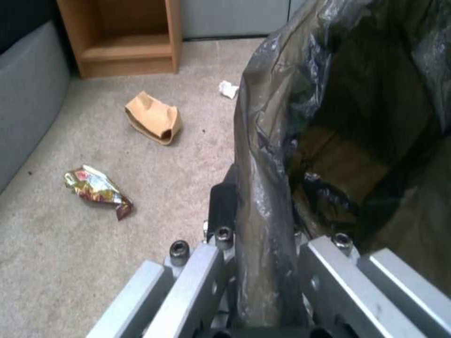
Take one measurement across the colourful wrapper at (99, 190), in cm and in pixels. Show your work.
Real size ~ 6.2 cm
Endpoints: (93, 201), (107, 177)
Size in pixels = sqrt((107 - 93)**2 + (201 - 177)**2) = 28 px
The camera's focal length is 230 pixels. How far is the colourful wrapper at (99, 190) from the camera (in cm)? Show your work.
Distance from the camera = focal length * real size / size in pixels = 230 * 6.2 / 28 = 50.9 cm
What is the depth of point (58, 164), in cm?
62.9
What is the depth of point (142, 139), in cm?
69.7
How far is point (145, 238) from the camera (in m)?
0.488
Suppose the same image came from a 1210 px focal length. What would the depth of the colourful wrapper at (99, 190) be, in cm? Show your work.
Distance from the camera = focal length * real size / size in pixels = 1210 * 6.2 / 28 = 267.9 cm
